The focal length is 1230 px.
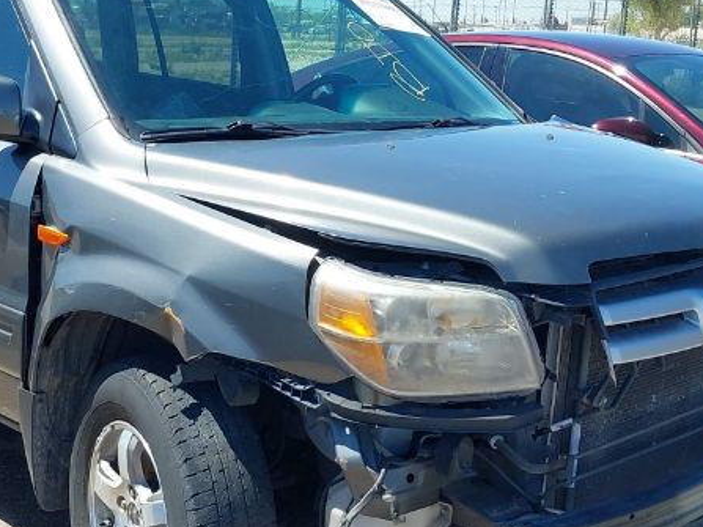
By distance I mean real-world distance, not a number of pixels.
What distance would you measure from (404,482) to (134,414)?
765 millimetres

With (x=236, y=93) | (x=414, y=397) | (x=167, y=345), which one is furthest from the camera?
(x=236, y=93)

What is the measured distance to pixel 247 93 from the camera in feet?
12.7

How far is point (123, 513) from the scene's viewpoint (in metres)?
3.28

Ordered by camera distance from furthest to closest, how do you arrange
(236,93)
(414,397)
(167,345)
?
(236,93) → (167,345) → (414,397)

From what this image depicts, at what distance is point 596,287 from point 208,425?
0.97 meters

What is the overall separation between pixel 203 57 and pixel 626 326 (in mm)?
1659

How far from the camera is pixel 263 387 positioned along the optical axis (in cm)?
304

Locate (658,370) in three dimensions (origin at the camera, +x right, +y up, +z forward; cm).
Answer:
(76, -27, 319)

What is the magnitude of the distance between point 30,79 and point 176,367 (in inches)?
41.6

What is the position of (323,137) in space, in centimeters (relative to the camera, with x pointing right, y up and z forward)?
(-8, 36, 354)

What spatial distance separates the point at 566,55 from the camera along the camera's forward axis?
23.1 feet

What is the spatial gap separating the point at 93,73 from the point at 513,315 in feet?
4.84

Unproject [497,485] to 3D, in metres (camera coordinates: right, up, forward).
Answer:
(0.33, -0.50, 2.86)

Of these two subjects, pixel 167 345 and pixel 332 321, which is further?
pixel 167 345

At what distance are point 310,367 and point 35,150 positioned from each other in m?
1.23

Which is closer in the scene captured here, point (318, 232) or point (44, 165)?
point (318, 232)

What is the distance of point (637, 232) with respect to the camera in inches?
118

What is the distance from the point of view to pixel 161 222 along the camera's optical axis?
3.09 metres

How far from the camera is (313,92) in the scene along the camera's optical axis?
13.1ft

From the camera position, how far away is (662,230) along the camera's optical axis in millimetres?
3052

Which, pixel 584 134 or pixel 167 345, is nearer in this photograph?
pixel 167 345

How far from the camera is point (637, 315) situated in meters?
2.92
